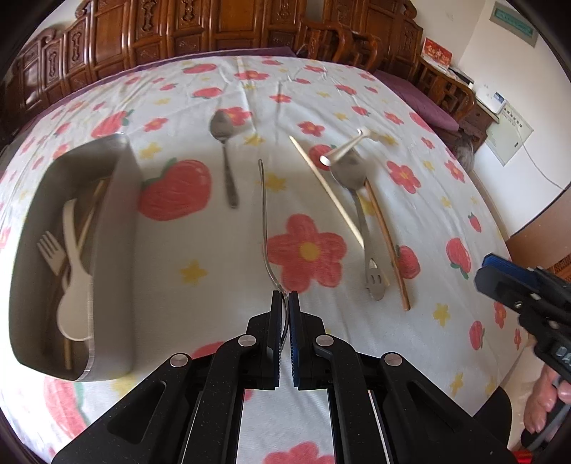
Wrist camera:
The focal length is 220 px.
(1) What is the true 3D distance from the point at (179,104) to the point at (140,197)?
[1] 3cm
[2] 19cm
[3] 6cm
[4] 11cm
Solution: 2
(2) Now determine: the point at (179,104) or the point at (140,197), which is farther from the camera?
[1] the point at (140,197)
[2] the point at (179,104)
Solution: 2
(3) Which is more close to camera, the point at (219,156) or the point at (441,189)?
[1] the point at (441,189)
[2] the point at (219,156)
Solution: 2
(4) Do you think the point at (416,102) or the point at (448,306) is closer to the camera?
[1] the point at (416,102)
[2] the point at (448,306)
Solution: 2
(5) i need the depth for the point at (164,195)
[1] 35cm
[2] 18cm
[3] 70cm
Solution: 2
